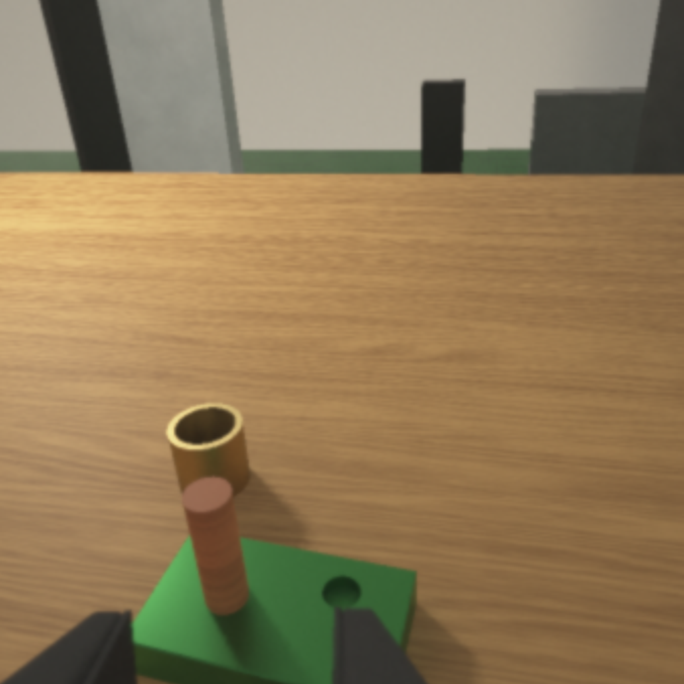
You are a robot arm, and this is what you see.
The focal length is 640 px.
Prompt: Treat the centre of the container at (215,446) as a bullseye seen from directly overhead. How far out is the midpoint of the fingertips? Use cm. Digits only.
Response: 15

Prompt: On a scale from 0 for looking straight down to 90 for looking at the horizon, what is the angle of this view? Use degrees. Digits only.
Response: 60

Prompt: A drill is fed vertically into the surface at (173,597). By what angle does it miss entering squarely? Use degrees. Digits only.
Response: 0

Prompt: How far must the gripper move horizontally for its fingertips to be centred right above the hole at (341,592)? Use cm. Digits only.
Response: 7

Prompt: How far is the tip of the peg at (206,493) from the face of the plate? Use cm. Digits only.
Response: 4

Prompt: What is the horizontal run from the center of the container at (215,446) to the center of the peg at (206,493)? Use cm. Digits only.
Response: 7

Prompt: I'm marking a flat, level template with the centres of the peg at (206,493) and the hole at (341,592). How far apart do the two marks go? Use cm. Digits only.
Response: 4

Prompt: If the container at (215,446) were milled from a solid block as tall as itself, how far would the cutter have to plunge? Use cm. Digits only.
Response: 3

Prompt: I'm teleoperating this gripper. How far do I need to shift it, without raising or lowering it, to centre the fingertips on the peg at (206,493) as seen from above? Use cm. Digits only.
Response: 8

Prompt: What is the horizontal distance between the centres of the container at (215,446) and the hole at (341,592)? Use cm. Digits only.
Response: 9

